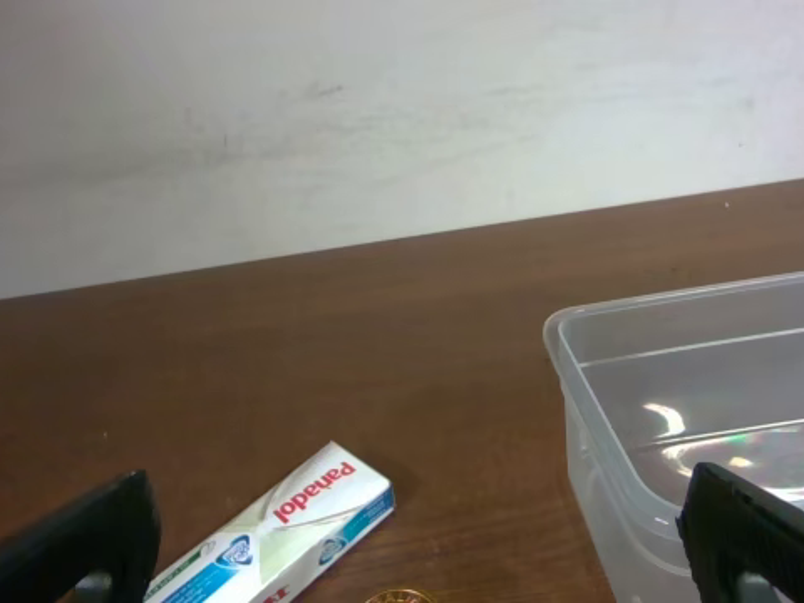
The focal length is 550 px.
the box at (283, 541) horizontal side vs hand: Left
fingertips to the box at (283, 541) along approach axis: 109 mm
